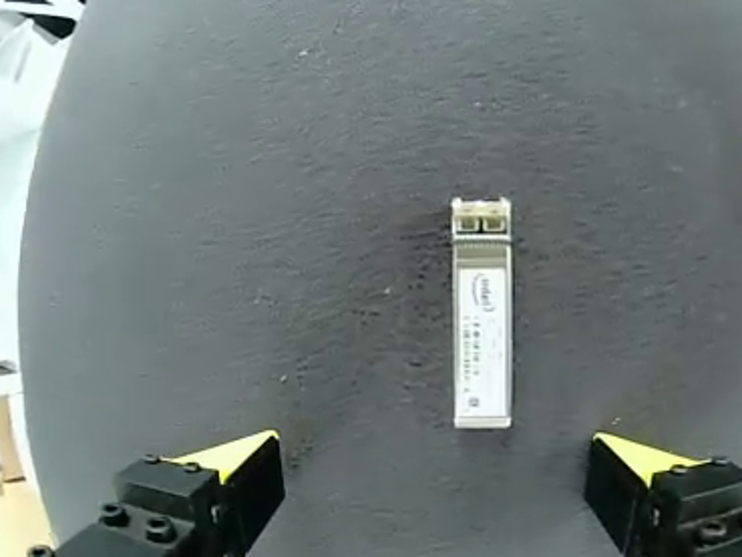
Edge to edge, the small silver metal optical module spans 1.4 cm.
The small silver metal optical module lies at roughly 10.0 cm from the camera.
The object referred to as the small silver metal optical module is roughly 5.6 cm long.
